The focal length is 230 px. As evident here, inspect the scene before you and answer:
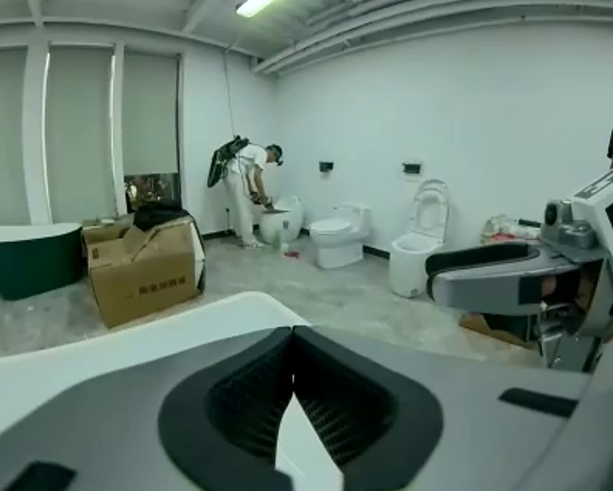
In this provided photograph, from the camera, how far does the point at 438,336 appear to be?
4.794ft

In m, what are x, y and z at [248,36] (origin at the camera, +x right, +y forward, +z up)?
(-0.704, 2.261, 2.701)

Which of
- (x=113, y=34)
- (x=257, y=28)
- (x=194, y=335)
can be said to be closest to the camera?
(x=194, y=335)

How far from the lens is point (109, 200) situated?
204.1 centimetres

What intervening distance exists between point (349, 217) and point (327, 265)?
57.6 centimetres

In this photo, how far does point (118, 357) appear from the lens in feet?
1.85

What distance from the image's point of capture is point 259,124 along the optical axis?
3.07 metres

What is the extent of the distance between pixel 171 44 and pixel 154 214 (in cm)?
228.8

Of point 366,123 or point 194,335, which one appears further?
point 366,123

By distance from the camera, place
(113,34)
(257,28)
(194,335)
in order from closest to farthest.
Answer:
1. (194,335)
2. (113,34)
3. (257,28)

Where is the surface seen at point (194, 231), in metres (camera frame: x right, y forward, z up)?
(-0.826, 1.600, 0.092)

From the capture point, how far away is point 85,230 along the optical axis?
1.50 metres

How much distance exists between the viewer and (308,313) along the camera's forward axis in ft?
5.59

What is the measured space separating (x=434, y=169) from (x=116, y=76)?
136.12 inches

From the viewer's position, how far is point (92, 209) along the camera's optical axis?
193.0 centimetres

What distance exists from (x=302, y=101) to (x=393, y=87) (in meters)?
1.32

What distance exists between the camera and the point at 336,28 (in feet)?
5.82

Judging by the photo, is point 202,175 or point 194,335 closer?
point 194,335

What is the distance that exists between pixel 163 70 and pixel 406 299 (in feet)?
11.84

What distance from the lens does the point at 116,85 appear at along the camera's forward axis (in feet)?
5.43

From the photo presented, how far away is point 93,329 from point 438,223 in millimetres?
2809

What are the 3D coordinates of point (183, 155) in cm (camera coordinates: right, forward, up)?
(-151.5, 250.0, 109.5)

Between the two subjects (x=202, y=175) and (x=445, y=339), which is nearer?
(x=445, y=339)
